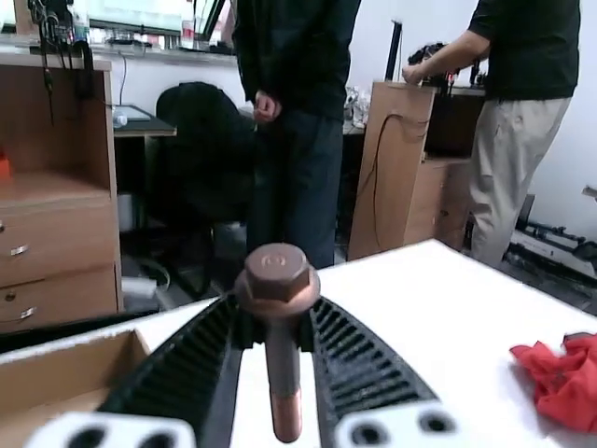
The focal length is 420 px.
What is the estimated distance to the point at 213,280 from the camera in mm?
1411

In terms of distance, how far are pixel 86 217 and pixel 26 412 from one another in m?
0.659

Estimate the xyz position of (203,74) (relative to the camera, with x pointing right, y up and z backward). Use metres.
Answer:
(-0.333, 0.557, -1.623)

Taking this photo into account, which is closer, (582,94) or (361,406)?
(361,406)

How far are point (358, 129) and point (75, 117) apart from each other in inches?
41.37

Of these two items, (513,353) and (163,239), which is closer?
(513,353)

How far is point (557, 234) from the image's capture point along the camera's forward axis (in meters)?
2.001

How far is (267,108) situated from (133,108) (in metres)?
0.596

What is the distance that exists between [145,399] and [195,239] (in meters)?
1.528

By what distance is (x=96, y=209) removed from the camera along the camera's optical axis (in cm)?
91.4

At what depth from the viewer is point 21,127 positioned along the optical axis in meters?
0.981

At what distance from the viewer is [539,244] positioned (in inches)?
80.80

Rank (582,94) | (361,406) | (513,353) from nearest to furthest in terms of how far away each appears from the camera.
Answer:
(361,406), (513,353), (582,94)

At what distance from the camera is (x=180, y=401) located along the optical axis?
8.2 cm

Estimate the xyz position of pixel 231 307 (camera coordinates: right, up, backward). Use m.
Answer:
(-0.016, -0.023, -0.113)

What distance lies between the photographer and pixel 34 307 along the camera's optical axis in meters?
0.906

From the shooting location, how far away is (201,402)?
0.270 ft

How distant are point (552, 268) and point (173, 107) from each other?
177.2 centimetres

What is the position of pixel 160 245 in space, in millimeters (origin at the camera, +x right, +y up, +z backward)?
(-484, -94, -1576)

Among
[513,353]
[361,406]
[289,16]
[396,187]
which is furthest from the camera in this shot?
[396,187]

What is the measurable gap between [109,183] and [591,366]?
898 mm

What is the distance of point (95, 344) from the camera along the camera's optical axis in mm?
329

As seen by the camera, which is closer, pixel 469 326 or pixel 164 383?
pixel 164 383
